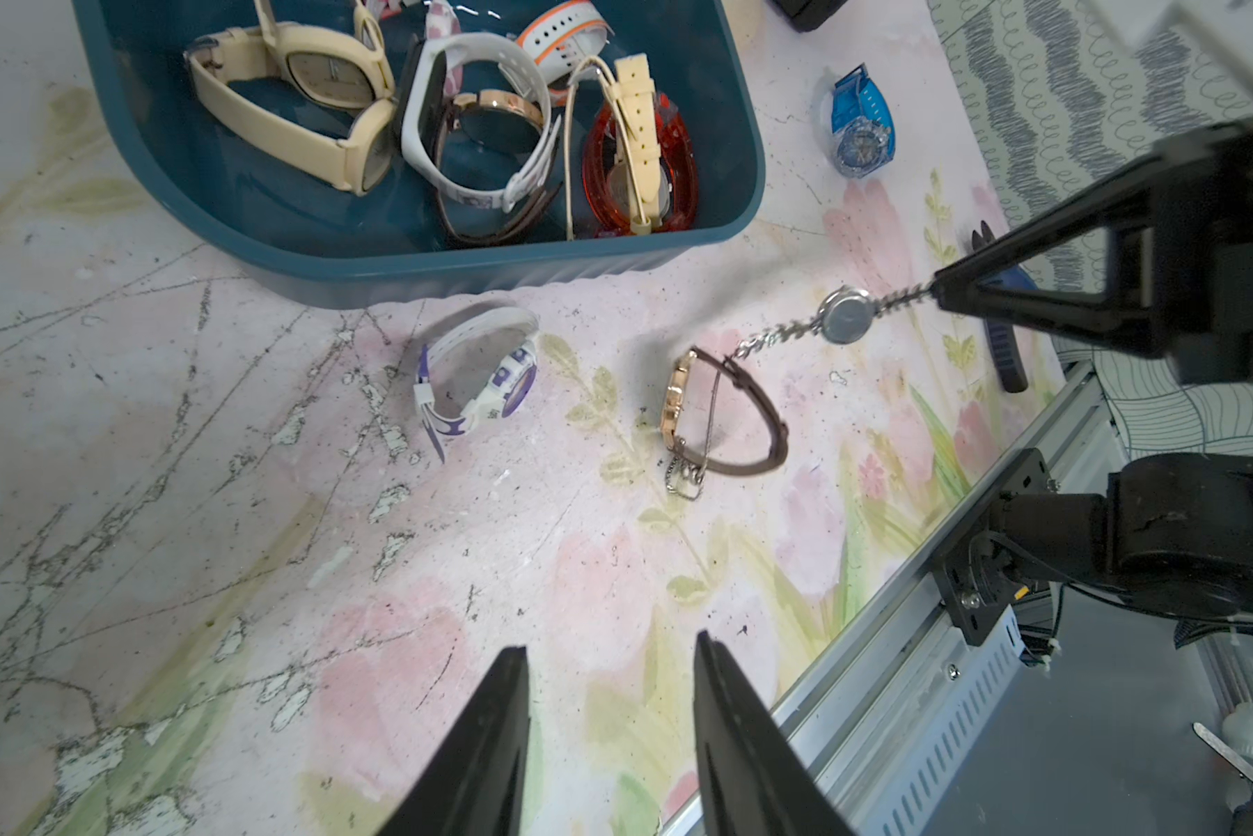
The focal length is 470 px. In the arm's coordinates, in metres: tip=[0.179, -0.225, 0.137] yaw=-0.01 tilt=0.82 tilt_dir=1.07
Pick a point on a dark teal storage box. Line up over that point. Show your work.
Dark teal storage box: at (267, 221)
Spot straight below the gripper: (480, 593)
Gap right in the picture ≈ -0.094 m
Gap up in the picture ≈ 0.137 m
Picture right, in the arm's axes = (cos(yaw), sin(yaw)) = (cos(-0.01), sin(-0.01)) = (1.000, -0.010)
Picture up, in the arm's axes = (-sin(yaw), cos(yaw)) = (0.010, 1.000)
Move = gap right × picture right + gap up × picture up = -0.094 × (1.000, -0.010) + 0.137 × (0.010, 1.000) = (-0.093, 0.138) m
Target = tip + move = (0.179, -0.225) + (-0.093, 0.138) = (0.086, -0.087) m
Distance to move = √((-0.093)² + 0.138²) = 0.166 m
Lined up before the move (within 0.02 m)? 0.166 ≥ 0.02, so no
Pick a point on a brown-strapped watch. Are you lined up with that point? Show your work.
Brown-strapped watch: at (689, 465)
Spot straight below the gripper: (480, 593)
Gap right in the picture ≈ 0.111 m
Gap up in the picture ≈ 0.057 m
Picture right, in the arm's axes = (cos(yaw), sin(yaw)) = (cos(-0.01), sin(-0.01)) = (1.000, -0.010)
Picture up, in the arm's axes = (-sin(yaw), cos(yaw)) = (0.010, 1.000)
Move = gap right × picture right + gap up × picture up = 0.111 × (1.000, -0.010) + 0.057 × (0.010, 1.000) = (0.112, 0.056) m
Target = tip + move = (0.179, -0.225) + (0.112, 0.056) = (0.291, -0.169) m
Distance to move = √(0.112² + 0.056²) = 0.125 m
Lined up (within 0.02 m)? 0.125 ≥ 0.02, so no
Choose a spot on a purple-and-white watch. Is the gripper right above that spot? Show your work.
Purple-and-white watch: at (504, 393)
Spot straight below the gripper: (480, 593)
Gap right in the picture ≈ -0.002 m
Gap up in the picture ≈ 0.077 m
Picture right, in the arm's axes = (cos(yaw), sin(yaw)) = (cos(-0.01), sin(-0.01)) = (1.000, -0.010)
Picture up, in the arm's axes = (-sin(yaw), cos(yaw)) = (0.010, 1.000)
Move = gap right × picture right + gap up × picture up = -0.002 × (1.000, -0.010) + 0.077 × (0.010, 1.000) = (-0.001, 0.077) m
Target = tip + move = (0.179, -0.225) + (-0.001, 0.077) = (0.178, -0.148) m
Distance to move = √((-0.001)² + 0.077²) = 0.077 m
Lined up (within 0.02 m)? 0.077 ≥ 0.02, so no
